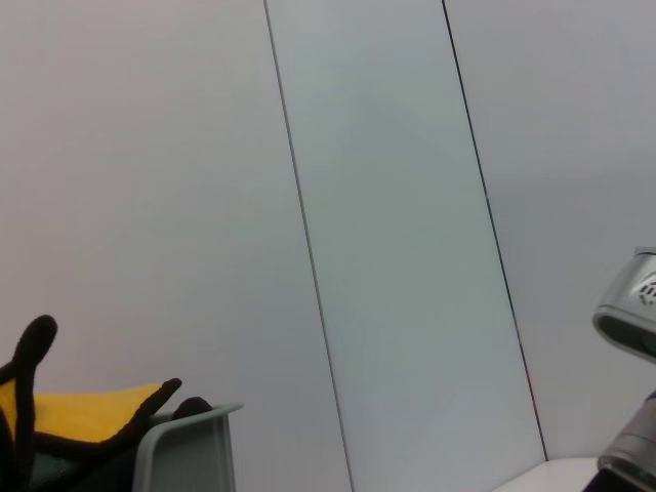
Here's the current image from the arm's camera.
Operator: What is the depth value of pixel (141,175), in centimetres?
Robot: 55.3cm.
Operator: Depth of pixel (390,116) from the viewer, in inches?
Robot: Looks like 31.9in.
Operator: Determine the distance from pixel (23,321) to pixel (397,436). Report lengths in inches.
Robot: Around 16.6in.
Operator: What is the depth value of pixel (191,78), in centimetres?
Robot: 60.3cm, roughly.
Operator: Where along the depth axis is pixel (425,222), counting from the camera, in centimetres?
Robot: It's roughly 82.1cm from the lens.
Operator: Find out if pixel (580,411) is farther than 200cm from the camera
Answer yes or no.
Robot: no
